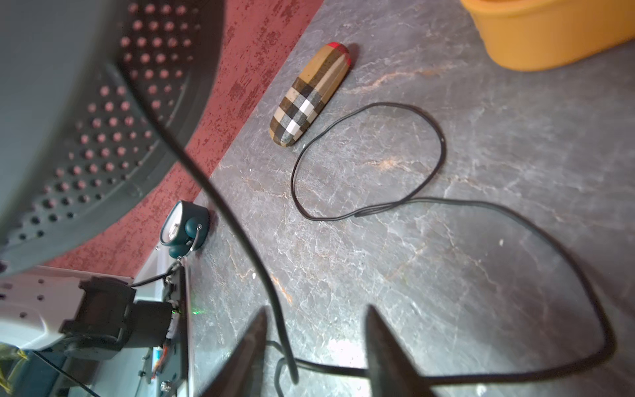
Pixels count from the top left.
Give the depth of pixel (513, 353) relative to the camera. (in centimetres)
12.3 centimeters
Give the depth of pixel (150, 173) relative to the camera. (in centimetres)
8.0 centimeters
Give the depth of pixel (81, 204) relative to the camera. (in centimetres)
7.5 centimeters
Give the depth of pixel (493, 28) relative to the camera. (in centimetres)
14.6 centimeters
